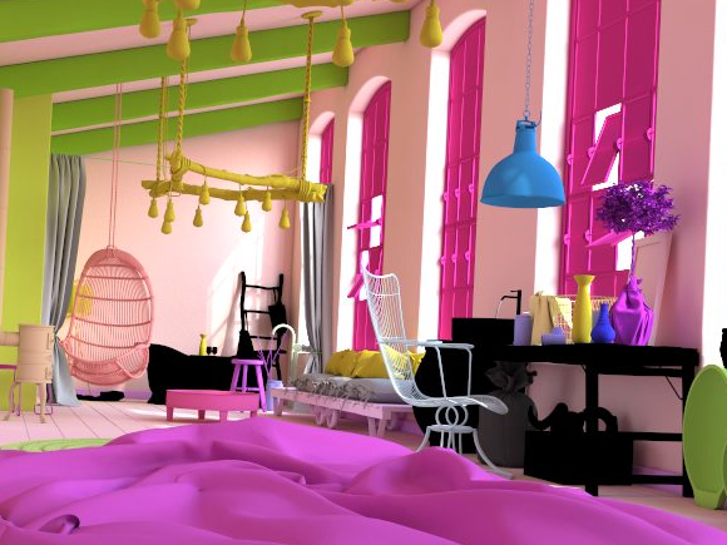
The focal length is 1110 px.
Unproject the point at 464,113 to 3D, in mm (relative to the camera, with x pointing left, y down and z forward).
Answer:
(-912, -1437, 10211)

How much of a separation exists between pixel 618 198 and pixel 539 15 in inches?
101

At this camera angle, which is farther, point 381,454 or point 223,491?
point 381,454

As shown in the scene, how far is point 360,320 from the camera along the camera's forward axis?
12707mm

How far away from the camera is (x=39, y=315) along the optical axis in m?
10.8

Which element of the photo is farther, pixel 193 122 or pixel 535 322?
pixel 193 122

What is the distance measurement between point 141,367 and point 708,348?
19.7 feet

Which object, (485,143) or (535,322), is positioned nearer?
(535,322)

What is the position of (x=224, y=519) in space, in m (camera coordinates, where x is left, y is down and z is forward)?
(0.25, 0.44, 1.96)

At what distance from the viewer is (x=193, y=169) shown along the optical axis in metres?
9.67

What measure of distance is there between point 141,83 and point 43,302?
2.59 meters

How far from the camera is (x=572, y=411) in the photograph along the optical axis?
6848 millimetres

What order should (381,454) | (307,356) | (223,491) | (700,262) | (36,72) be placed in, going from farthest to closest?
(307,356)
(36,72)
(700,262)
(381,454)
(223,491)

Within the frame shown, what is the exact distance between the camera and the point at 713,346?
6.19 meters

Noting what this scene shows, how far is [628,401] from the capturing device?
6.82m

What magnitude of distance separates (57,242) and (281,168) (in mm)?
3778

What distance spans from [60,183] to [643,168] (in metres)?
7.17

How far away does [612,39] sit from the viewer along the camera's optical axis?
25.6 ft

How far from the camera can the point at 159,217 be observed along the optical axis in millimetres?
14468

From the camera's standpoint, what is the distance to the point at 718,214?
625cm

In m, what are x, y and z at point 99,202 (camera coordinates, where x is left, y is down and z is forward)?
(3.38, -0.90, 14.24)

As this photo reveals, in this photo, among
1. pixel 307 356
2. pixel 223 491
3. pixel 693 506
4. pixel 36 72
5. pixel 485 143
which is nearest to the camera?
pixel 223 491

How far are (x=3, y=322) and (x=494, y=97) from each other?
5182mm
